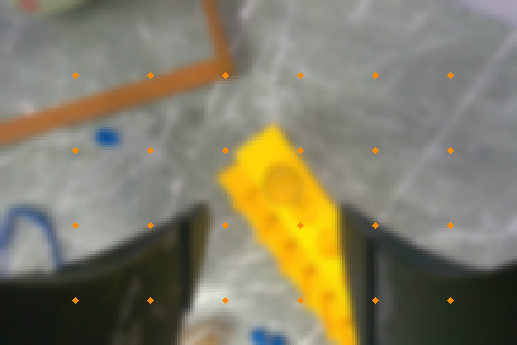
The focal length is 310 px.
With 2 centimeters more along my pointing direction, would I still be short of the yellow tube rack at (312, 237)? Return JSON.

{"answer": true}

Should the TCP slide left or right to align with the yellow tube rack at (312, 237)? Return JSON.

{"answer": "right"}

